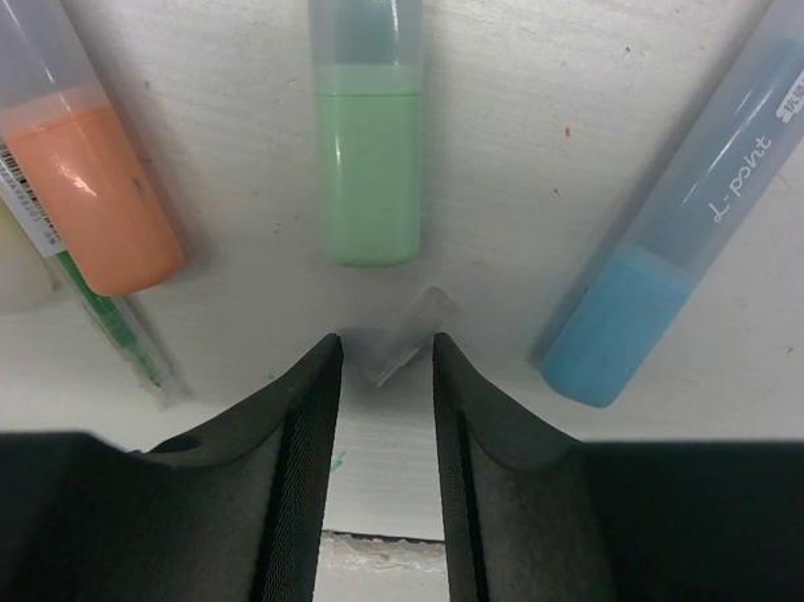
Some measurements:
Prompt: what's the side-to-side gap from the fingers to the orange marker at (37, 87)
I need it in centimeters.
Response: Left: 6.8 centimeters.

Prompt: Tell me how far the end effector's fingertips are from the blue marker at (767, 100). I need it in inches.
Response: 4.6 inches.

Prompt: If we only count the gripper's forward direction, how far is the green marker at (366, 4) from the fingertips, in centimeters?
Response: 2.9 centimeters.

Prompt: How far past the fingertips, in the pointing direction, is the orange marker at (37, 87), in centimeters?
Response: 2.1 centimeters.

